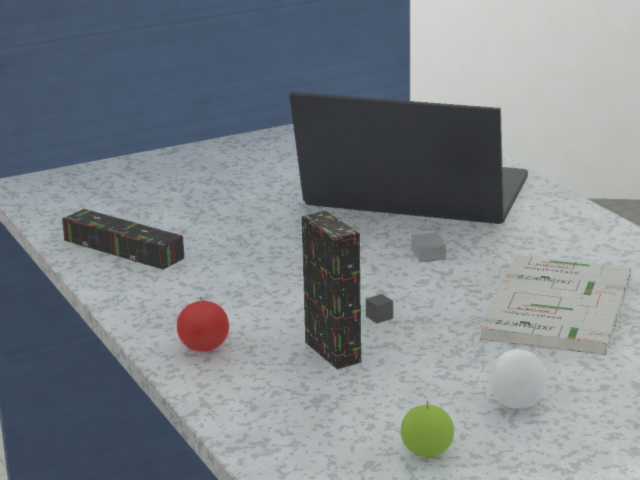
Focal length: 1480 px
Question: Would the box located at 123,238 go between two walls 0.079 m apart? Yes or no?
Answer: yes

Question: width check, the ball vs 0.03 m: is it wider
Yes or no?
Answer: yes

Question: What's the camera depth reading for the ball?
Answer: roughly 1.72 m

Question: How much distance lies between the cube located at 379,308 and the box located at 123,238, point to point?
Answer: roughly 0.43 m

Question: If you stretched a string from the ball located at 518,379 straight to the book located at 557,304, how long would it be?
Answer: roughly 0.28 m

